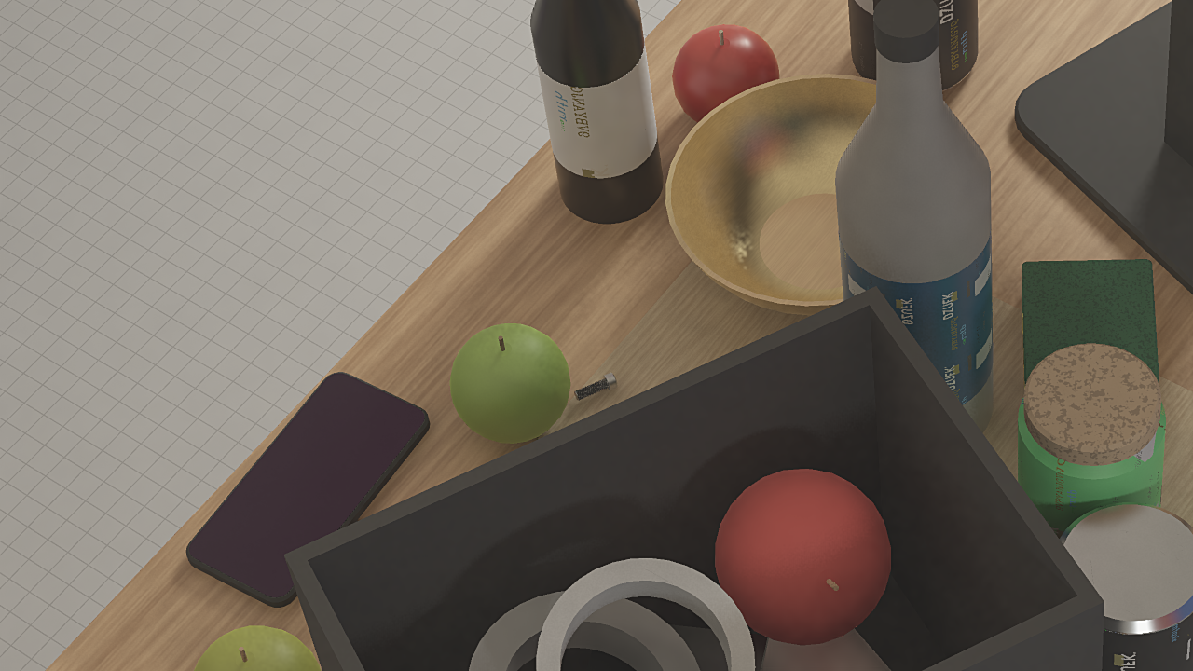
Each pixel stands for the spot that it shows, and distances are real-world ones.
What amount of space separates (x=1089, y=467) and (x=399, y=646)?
0.338m

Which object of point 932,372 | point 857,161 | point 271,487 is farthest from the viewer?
point 271,487

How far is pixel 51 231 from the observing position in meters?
2.989

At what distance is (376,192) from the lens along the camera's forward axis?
297.5 cm

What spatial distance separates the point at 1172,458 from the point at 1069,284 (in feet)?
0.373

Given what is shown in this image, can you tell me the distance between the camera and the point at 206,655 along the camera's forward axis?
1.556 meters

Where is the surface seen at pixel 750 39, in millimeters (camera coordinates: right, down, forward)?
(88, -169, 1776)

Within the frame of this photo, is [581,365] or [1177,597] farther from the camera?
[581,365]

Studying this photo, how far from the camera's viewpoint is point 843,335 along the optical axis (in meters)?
1.444

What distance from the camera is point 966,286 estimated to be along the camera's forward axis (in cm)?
154.5

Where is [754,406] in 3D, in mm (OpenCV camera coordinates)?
(74, 33, 1452)

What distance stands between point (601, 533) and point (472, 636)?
8.0cm

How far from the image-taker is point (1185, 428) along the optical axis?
1.642 meters

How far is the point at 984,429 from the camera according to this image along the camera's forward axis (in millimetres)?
1654

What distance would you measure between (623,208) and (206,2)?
1.478 m

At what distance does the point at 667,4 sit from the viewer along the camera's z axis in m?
3.087

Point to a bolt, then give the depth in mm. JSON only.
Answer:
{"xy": [597, 387], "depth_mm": 1693}

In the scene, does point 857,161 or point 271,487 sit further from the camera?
point 271,487
